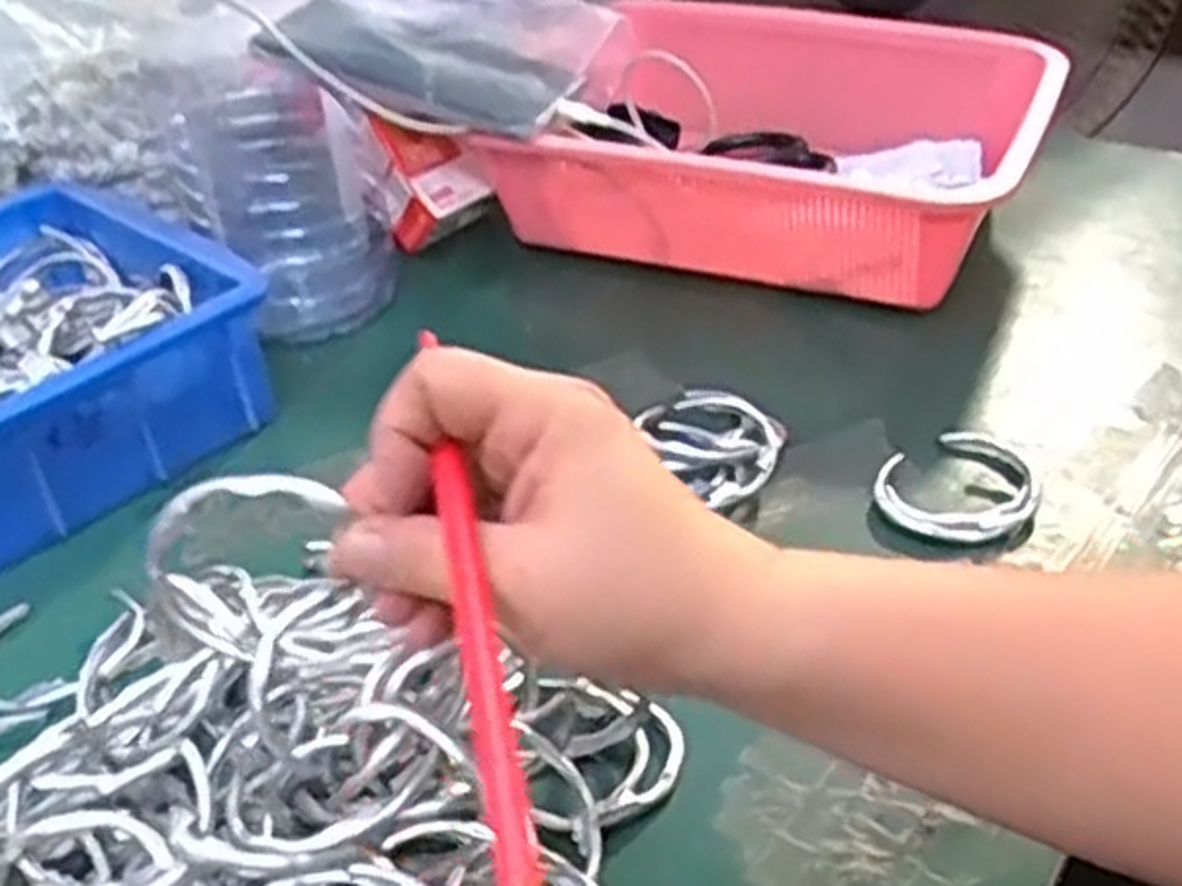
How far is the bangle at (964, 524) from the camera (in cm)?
54.2
